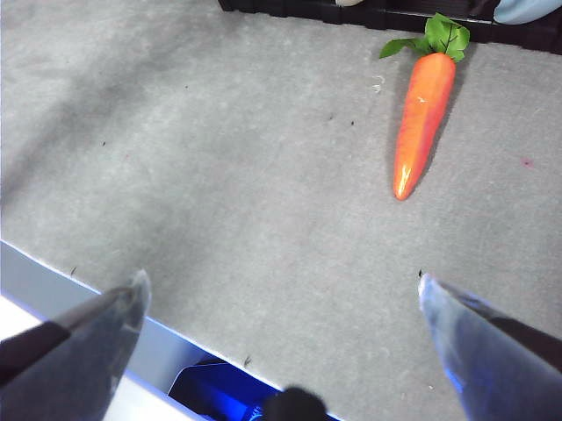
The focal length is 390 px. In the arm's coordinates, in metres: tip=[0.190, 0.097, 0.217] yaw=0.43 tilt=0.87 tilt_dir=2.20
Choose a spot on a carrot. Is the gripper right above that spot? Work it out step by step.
Carrot: at (443, 43)
Where the gripper would land: (345, 360)
Offset right in the picture ≈ 0.112 m
Offset up in the picture ≈ 0.276 m
Picture right, in the arm's axes = (cos(yaw), sin(yaw)) = (cos(0.43), sin(0.43)) = (0.909, 0.417)
Picture up, in the arm's axes = (-sin(yaw), cos(yaw)) = (-0.417, 0.909)
Move = offset right × picture right + offset up × picture up = 0.112 × (0.909, 0.417) + 0.276 × (-0.417, 0.909) = (-0.013, 0.298) m
Goal = tip + move = (0.190, 0.097) + (-0.013, 0.298) = (0.177, 0.395) m
Length of the move = √((-0.013)² + 0.298²) = 0.298 m
Lined up (within 0.02 m)? 0.298 ≥ 0.02, so no
